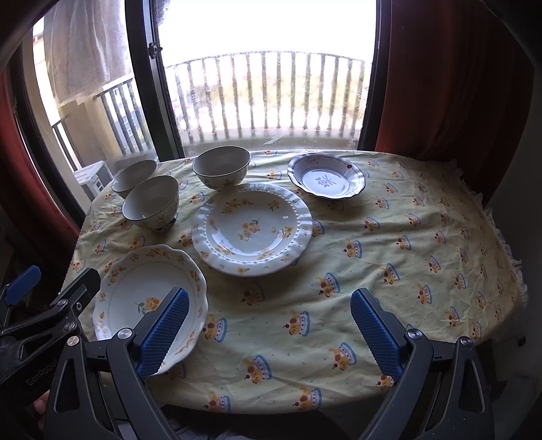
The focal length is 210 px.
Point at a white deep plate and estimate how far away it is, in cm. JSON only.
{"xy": [251, 229], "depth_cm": 37.6}
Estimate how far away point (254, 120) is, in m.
0.675
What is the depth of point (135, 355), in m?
0.058
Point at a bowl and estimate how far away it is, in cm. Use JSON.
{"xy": [221, 167], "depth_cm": 45.6}
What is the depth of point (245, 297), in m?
0.299
